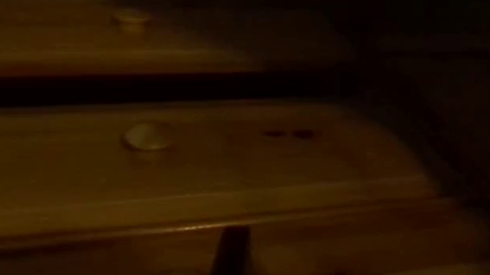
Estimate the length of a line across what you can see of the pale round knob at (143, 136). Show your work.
Physical size ≈ 4.7 cm
Edge pixels: (122, 136), (174, 136)
Size in pixels = 174 − 122 = 52 px
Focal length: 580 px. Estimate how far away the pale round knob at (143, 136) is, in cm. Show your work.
Depth = focal length × physical size / size in pixels = 580 × 4.7 / 52 = 52.4 cm
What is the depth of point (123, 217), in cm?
43.4
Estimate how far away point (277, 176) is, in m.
0.51
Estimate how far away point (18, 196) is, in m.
0.45
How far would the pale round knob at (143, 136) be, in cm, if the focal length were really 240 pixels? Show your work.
Depth = focal length × physical size / size in pixels = 240 × 4.7 / 52 = 21.7 cm
